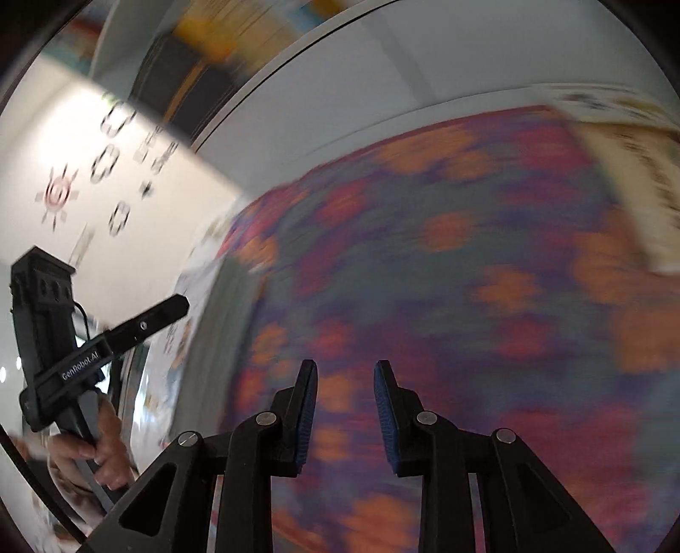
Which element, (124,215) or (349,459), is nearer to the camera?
(349,459)

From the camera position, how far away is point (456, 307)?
15.6 centimetres

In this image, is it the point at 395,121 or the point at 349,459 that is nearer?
the point at 349,459

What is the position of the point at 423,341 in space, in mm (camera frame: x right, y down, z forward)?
(51, 25, 160)

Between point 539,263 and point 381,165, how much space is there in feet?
0.679

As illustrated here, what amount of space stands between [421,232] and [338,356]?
0.380ft

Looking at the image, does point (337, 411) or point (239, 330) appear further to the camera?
point (239, 330)

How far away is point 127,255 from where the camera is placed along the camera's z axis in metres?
1.141

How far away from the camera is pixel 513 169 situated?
0.538 ft

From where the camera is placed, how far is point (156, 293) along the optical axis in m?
1.293

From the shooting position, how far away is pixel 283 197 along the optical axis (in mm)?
378

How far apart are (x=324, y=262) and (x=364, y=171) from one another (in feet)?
0.418

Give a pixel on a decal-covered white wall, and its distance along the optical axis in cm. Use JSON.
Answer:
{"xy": [127, 221], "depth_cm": 111.9}

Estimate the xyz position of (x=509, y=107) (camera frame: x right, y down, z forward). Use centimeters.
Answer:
(19.5, -22.6, 19.6)

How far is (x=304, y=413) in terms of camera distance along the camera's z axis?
83 mm

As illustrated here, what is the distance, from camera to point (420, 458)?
0.064 metres

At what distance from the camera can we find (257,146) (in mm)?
444

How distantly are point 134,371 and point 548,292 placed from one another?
74.12 inches
